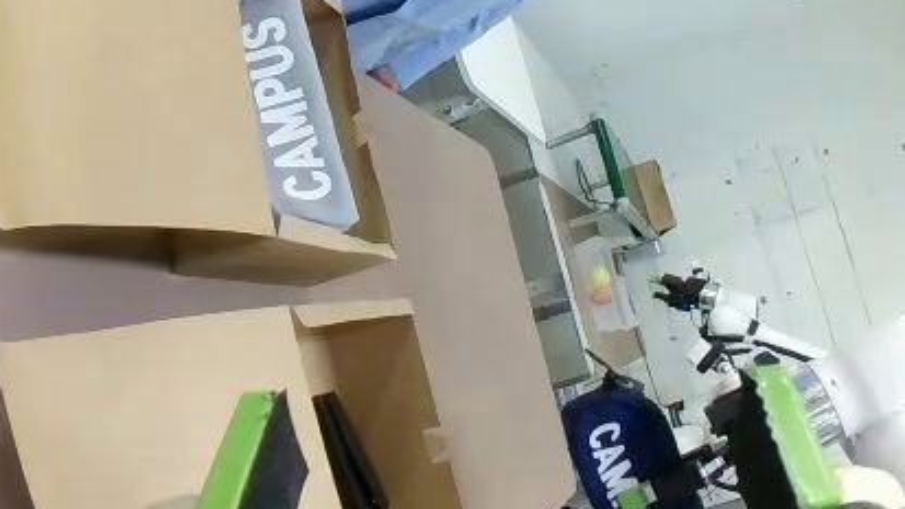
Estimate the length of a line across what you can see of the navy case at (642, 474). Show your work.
Physical size ≈ 9.9 cm
Opposite edges: (589, 498), (680, 459)
Size in pixels = √((680 - 589)² + (498 - 459)²) = 99 px
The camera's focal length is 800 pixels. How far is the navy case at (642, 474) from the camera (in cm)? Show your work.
Distance from the camera = focal length × physical size / size in pixels = 800 × 9.9 / 99 = 80.0 cm
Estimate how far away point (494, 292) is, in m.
1.123
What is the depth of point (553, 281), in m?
2.189
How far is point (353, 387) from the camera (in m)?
0.624
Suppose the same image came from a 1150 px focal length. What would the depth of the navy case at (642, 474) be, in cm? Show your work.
Distance from the camera = focal length × physical size / size in pixels = 1150 × 9.9 / 99 = 115.0 cm
